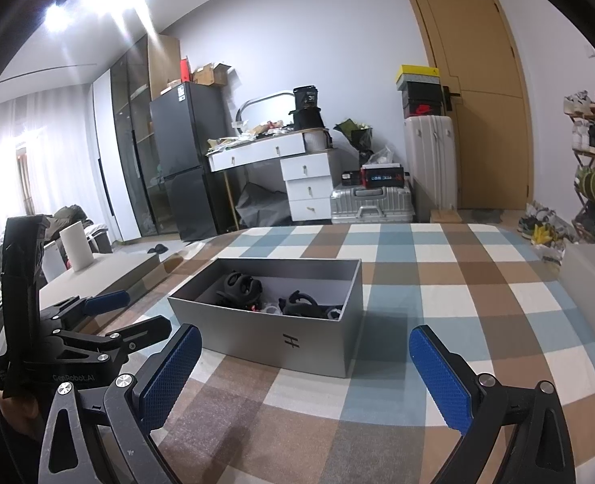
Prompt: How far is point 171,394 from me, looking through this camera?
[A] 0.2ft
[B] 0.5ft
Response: [A]

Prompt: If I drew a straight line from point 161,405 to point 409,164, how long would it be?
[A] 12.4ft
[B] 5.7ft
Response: [B]

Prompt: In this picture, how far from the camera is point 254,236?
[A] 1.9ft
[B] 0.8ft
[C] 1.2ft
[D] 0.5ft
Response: [A]

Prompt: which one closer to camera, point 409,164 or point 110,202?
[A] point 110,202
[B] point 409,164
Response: [B]

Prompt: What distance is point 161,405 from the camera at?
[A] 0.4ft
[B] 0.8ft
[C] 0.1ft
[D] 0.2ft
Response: [D]

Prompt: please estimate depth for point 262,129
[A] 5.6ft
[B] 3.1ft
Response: [A]

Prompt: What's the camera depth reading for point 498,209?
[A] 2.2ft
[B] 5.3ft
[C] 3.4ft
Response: [B]

